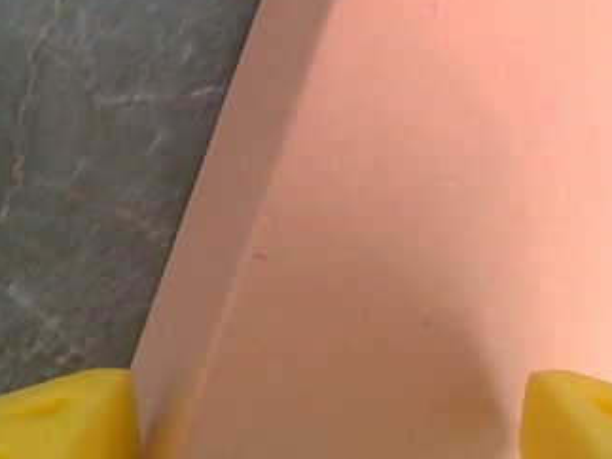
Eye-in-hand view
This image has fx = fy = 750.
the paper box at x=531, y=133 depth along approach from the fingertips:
2 centimetres
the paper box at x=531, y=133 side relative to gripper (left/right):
right
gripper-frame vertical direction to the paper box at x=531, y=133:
up
